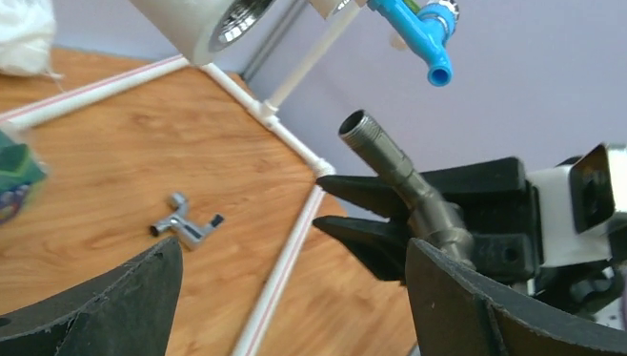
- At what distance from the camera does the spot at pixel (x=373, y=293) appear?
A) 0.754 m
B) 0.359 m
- A
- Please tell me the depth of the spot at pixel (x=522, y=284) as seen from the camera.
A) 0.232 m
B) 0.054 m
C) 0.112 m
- A
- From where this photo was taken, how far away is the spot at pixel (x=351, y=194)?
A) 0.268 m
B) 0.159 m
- A
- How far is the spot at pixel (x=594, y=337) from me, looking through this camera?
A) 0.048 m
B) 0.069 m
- B
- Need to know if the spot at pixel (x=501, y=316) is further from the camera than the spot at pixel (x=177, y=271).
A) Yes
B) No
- B
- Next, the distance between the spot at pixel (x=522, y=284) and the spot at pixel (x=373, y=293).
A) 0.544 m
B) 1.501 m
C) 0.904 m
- A
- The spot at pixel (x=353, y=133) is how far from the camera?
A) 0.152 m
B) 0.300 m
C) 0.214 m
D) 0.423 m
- C
